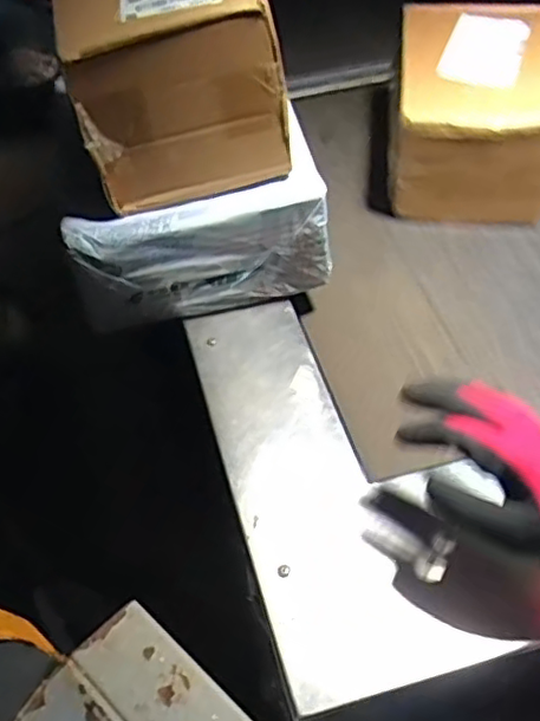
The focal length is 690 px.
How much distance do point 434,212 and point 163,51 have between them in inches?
14.95

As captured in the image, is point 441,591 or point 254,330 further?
point 254,330

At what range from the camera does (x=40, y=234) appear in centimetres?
220.8

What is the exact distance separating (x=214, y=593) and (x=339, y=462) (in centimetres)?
119.3

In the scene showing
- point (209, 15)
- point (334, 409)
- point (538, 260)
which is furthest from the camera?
point (538, 260)

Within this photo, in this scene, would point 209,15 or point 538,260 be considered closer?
point 209,15

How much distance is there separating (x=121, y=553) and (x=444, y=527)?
4.080 ft

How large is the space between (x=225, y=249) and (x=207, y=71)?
144mm

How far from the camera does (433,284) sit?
0.73 metres

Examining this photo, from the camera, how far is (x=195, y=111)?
0.56 meters

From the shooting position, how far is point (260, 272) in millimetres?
652

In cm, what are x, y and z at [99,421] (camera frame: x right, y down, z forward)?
(-37.1, 13.4, 151.1)

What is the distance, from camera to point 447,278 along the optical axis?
0.74 m

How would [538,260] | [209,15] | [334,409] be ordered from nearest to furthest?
[209,15] → [334,409] → [538,260]

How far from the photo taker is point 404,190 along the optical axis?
780mm

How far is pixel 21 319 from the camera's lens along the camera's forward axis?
1332 mm

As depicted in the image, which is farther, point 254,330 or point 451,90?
point 451,90

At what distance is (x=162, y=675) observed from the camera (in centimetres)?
50.3

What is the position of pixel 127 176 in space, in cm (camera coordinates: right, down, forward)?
(-11.7, -15.0, 59.0)

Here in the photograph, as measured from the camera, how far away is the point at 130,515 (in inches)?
63.85

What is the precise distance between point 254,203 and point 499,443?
1.005ft

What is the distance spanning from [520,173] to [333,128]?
26.5 cm

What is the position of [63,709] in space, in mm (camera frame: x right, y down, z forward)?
(-154, 260, 497)
